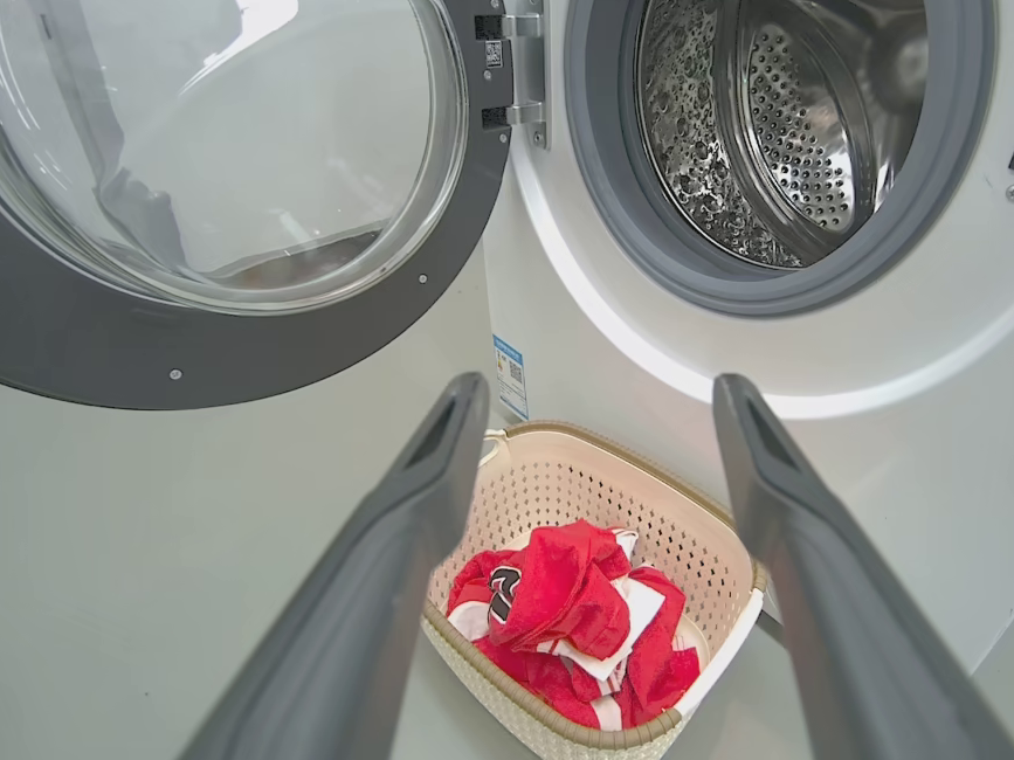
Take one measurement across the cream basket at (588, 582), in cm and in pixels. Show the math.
Actual span ≈ 23.4 cm
Opposite edges: (502, 723), (658, 469)
Span in the image = √((658 − 502)² + (723 − 469)²) = 298 px
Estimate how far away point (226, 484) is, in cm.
68.3
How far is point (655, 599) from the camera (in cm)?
47.5
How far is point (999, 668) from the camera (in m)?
0.511
